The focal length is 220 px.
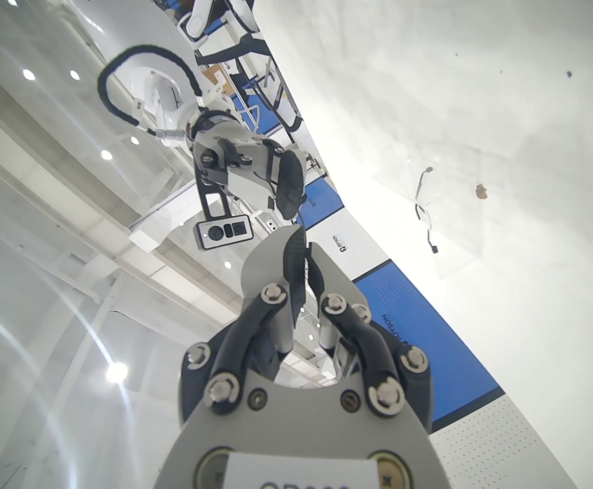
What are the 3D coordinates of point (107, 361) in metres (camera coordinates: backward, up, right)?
(-3.359, -1.878, -3.105)

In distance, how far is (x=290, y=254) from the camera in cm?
11.5

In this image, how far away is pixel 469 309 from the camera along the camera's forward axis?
0.29 metres

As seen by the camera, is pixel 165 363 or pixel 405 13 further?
pixel 165 363

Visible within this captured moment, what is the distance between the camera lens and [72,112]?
3.47 metres

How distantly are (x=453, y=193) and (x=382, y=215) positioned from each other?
0.809 ft

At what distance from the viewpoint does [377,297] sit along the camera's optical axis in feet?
7.34

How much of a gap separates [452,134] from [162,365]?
529.5 cm

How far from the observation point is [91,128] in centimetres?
369.0

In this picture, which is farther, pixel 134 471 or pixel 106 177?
pixel 106 177

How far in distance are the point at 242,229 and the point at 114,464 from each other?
4.54 m

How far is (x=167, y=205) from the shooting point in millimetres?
3914

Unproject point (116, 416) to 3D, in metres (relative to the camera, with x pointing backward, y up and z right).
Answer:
(-3.024, -2.551, -2.729)

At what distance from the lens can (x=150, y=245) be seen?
3752mm

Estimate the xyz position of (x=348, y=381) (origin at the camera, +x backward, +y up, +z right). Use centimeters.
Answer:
(-6.5, -4.1, 1.4)

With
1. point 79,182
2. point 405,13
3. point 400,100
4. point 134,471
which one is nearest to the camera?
point 405,13

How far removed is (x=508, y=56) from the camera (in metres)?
0.08

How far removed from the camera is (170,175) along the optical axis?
15.904 feet

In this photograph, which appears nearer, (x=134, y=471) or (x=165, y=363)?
(x=134, y=471)

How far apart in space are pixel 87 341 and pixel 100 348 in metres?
0.23

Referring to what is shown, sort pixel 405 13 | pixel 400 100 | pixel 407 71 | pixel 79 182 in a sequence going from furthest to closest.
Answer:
pixel 79 182 > pixel 400 100 > pixel 407 71 > pixel 405 13

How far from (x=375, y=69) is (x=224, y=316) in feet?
19.17

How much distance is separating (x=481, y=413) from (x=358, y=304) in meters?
2.11
